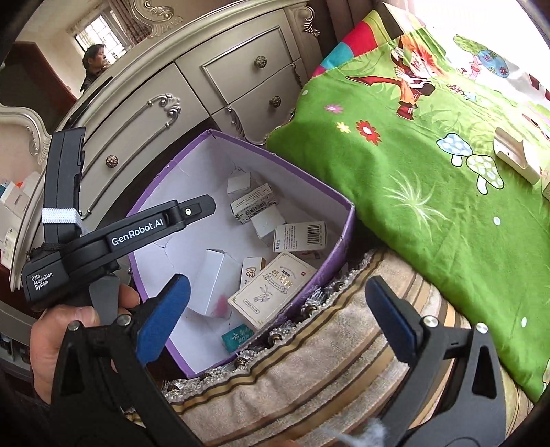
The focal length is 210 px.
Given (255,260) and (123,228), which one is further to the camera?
(255,260)

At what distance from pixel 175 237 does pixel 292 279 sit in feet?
0.930

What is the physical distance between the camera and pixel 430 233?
149 millimetres

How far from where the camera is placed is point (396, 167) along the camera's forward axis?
7.54 inches

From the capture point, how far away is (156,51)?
0.231 meters

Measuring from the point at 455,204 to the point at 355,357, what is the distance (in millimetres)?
167

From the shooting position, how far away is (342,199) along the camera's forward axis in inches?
7.51

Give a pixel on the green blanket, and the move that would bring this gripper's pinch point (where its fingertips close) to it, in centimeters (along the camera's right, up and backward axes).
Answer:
(413,172), offset (13.7, 7.9, -5.4)

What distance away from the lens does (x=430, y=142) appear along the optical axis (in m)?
0.190

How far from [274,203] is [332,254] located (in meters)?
0.193

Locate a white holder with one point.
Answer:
[516, 158]

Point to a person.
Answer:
[95, 62]

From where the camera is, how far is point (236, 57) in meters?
0.330

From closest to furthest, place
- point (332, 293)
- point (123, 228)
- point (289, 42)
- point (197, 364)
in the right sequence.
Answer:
1. point (123, 228)
2. point (332, 293)
3. point (197, 364)
4. point (289, 42)

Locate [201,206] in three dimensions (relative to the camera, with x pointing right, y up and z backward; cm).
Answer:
(-6.9, 0.6, -17.9)

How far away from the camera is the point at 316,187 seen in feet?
0.720

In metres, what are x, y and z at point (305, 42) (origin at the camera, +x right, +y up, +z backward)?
(0.067, 0.423, -0.395)

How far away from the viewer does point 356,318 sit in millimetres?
117

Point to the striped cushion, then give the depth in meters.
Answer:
(309, 378), 0.091 meters

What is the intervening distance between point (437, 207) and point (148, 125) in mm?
477

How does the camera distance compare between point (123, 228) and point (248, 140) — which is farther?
point (248, 140)
